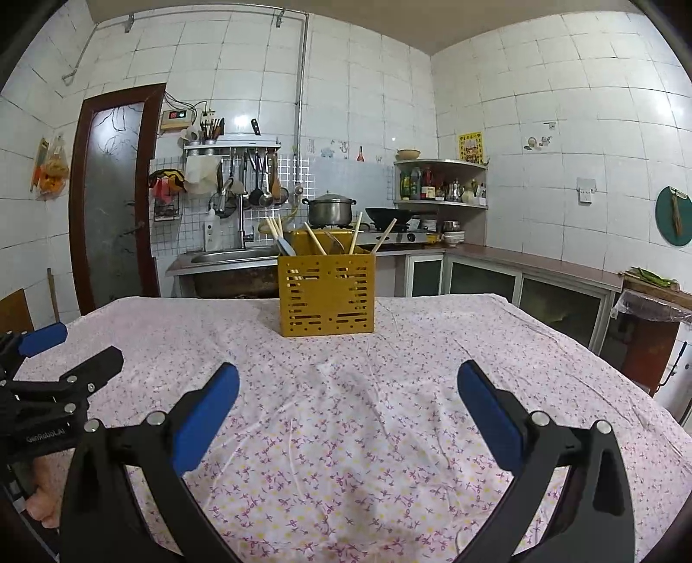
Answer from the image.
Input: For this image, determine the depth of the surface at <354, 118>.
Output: 172.9cm
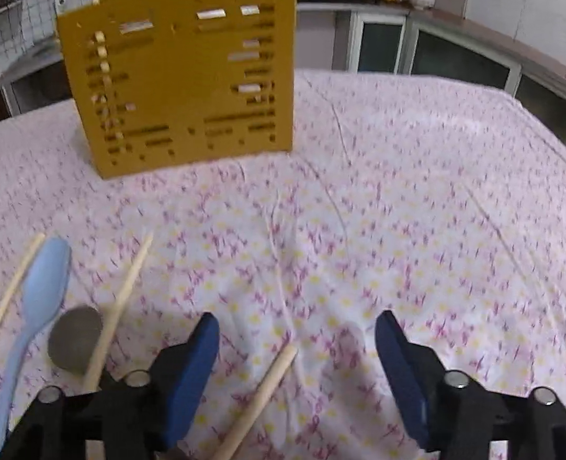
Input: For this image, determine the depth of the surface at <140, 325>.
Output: 13.7cm
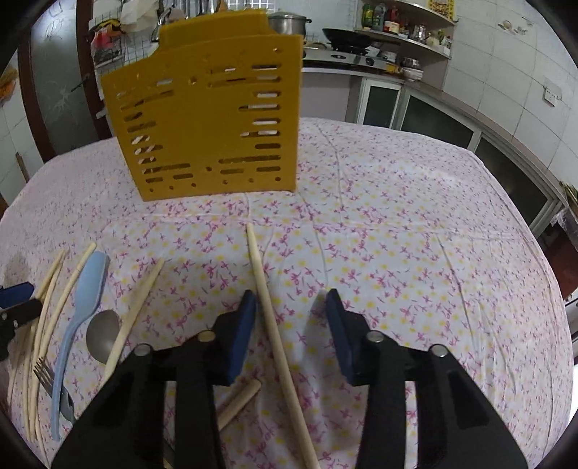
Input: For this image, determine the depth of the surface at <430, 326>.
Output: 11.2cm
